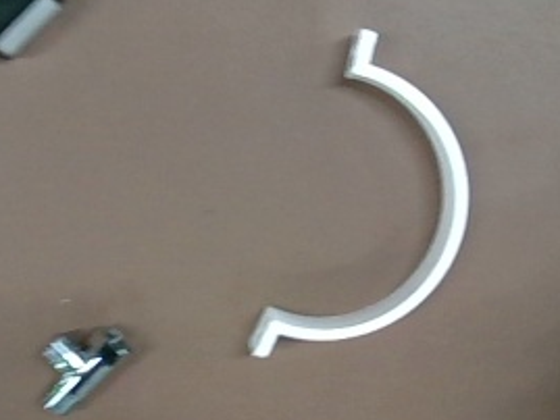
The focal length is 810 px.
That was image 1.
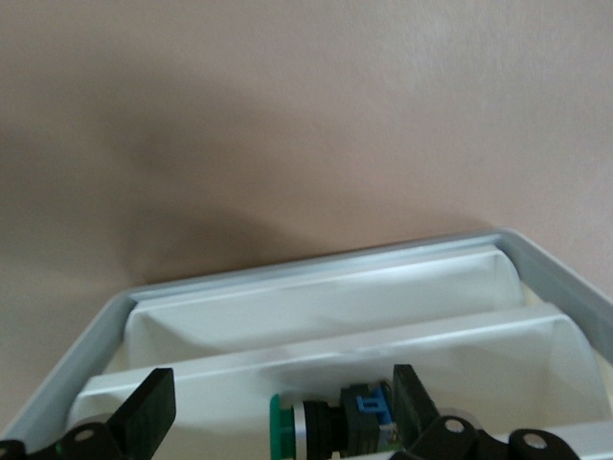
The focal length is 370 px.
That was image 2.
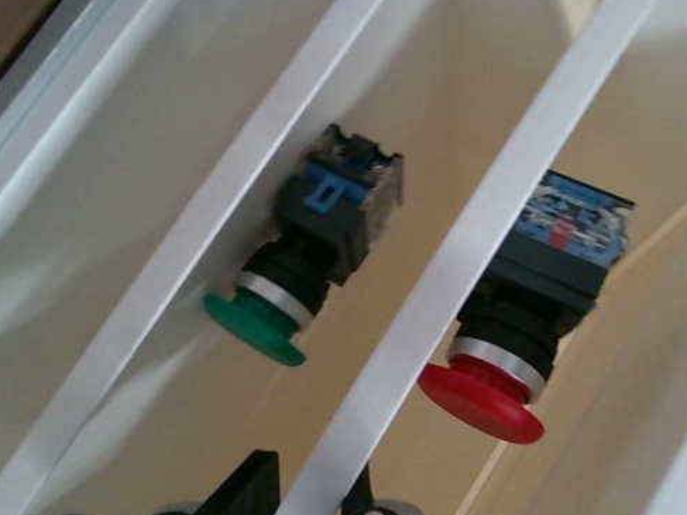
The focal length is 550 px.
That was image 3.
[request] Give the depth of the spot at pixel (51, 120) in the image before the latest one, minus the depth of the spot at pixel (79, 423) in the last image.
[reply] 8.4 cm
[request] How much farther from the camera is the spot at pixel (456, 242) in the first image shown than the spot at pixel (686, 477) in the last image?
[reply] 36.2 cm
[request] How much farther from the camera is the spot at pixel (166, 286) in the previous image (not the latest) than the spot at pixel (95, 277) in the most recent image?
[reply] 4.5 cm
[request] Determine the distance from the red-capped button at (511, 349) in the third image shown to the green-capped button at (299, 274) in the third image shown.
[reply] About 6.8 cm
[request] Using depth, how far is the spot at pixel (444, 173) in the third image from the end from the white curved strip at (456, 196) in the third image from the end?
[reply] About 1.5 cm
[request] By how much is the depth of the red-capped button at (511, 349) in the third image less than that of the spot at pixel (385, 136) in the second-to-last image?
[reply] 7.1 cm
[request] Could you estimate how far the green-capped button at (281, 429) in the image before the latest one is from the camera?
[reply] About 18.1 cm
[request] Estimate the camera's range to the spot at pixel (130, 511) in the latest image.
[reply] About 20.1 cm
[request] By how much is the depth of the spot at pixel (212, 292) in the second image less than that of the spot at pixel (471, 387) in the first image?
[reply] 25.4 cm
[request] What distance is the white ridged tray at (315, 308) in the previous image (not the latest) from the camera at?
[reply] About 24.9 cm
